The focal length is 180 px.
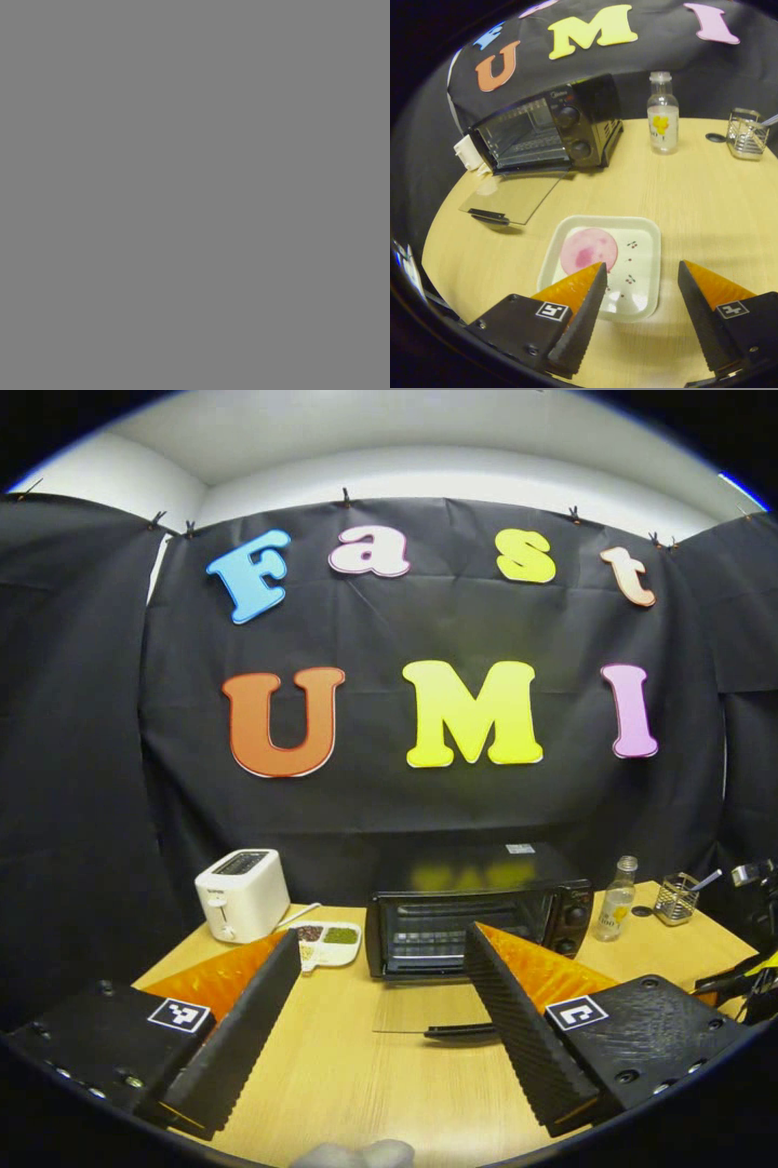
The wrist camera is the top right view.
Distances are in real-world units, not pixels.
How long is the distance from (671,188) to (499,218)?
289 millimetres

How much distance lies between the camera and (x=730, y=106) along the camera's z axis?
1.255ft

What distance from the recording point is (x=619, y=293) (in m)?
0.15

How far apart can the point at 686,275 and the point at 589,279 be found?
0.247ft

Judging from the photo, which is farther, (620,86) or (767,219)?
(620,86)

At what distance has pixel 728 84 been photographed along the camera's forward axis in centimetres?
32.4

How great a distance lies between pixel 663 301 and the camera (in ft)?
0.42

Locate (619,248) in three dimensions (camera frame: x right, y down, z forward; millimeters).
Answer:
(41, 75, 197)

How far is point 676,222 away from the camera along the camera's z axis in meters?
0.20

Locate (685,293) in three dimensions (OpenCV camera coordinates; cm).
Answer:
(7.1, 9.0, 9.5)

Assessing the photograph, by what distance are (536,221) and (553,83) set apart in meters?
0.60

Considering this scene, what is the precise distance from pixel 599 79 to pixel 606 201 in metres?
0.28

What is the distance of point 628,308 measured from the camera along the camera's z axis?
13.8cm

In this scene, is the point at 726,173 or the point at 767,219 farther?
the point at 726,173

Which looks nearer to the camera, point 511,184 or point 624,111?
point 511,184

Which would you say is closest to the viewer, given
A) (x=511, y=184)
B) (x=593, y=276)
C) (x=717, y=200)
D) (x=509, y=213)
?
(x=593, y=276)

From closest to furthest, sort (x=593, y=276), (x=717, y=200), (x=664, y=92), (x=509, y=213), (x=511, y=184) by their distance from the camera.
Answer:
(x=593, y=276), (x=717, y=200), (x=664, y=92), (x=509, y=213), (x=511, y=184)

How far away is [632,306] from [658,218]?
13.4 cm

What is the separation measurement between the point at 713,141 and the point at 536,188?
42.1 cm

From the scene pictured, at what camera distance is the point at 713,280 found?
0.08 m

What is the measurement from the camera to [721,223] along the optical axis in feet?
0.55

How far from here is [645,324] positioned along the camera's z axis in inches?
4.63

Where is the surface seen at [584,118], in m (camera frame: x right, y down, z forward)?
(-0.008, -0.136, 0.255)
